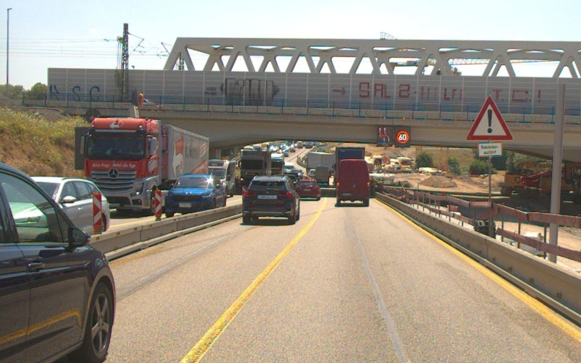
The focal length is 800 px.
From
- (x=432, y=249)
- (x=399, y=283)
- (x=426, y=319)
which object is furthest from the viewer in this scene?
(x=432, y=249)

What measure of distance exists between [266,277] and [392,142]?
184 ft

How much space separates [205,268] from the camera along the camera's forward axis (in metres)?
14.0

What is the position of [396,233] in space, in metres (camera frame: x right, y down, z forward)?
(3.15, 1.47, 23.54)

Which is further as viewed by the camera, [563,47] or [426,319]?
[563,47]

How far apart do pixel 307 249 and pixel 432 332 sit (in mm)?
9766

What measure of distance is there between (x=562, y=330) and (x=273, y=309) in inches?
132

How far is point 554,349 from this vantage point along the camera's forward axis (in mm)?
7142

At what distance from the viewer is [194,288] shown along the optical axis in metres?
11.5

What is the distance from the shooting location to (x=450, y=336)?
789 cm

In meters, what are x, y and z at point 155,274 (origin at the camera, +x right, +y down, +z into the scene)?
(-2.17, 1.42, 13.16)

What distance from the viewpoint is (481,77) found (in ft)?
257

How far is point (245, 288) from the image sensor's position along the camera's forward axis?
11.3 m

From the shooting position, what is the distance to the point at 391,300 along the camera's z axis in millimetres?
10263

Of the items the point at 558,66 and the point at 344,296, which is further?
the point at 558,66

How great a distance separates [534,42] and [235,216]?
5538cm

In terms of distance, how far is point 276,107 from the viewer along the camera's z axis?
7373 cm

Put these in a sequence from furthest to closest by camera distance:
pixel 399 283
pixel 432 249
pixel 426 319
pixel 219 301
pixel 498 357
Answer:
1. pixel 432 249
2. pixel 399 283
3. pixel 219 301
4. pixel 426 319
5. pixel 498 357

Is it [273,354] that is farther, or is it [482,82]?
[482,82]

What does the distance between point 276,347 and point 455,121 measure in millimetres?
60676

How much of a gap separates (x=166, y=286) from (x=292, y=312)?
9.54 ft

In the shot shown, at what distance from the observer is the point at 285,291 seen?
36.5ft

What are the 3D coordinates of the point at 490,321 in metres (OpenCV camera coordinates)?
(2.22, 1.49, 8.72)
